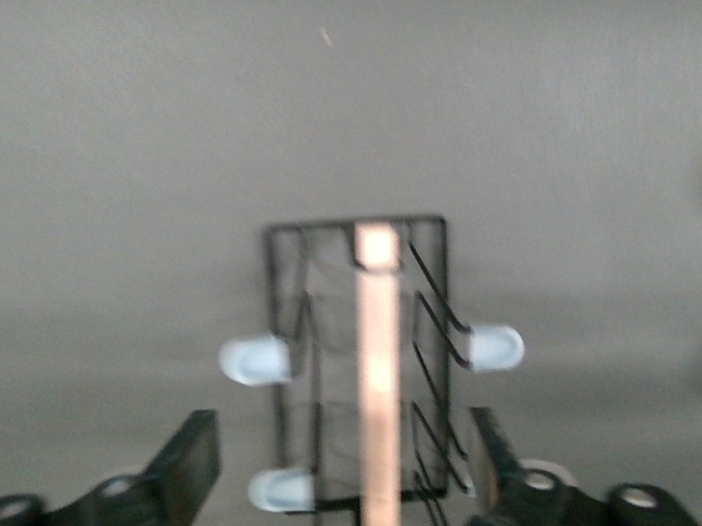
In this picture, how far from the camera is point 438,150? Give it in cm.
35.5
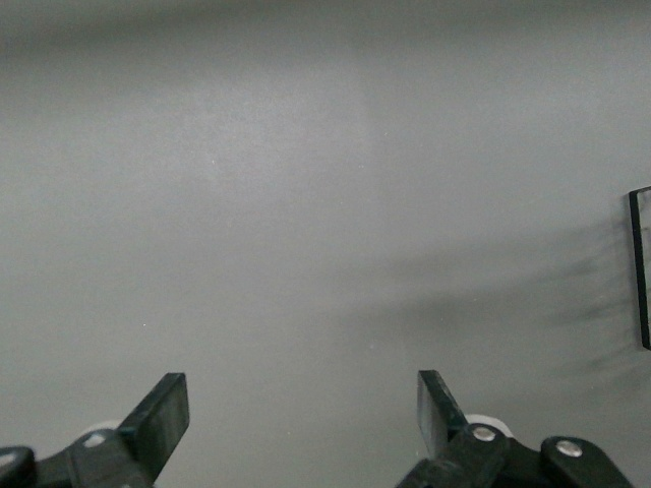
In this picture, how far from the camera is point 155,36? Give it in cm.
49.6
